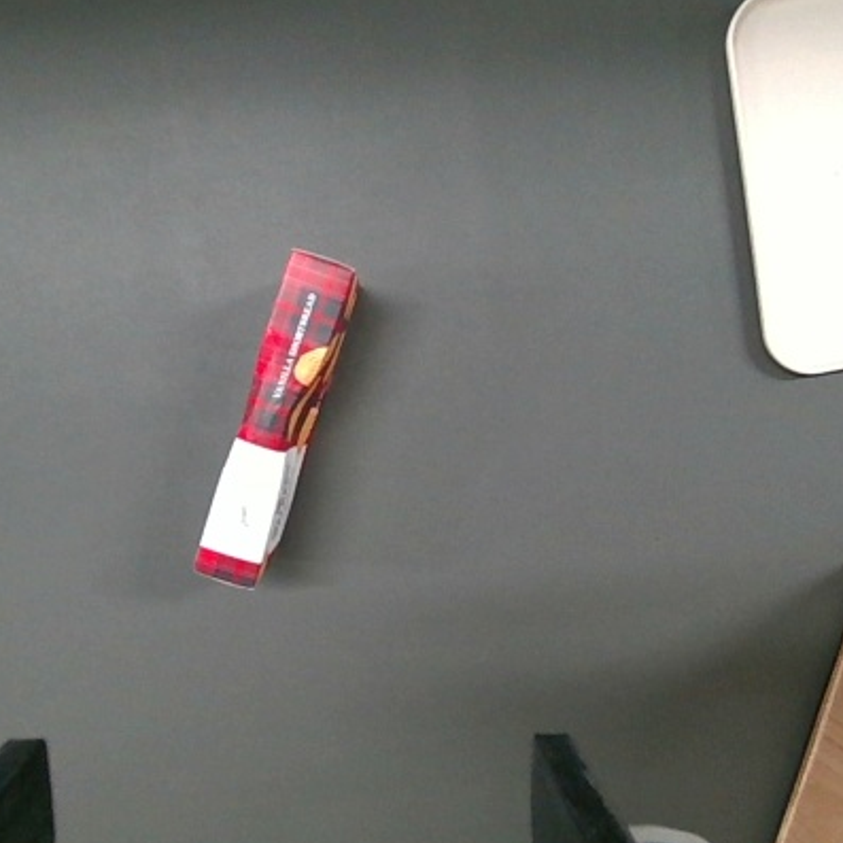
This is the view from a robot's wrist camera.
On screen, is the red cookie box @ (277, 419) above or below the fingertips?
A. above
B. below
A
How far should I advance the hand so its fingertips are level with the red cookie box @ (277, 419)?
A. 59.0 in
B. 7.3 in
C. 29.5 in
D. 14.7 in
D
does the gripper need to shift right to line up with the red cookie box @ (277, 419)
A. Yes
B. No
B
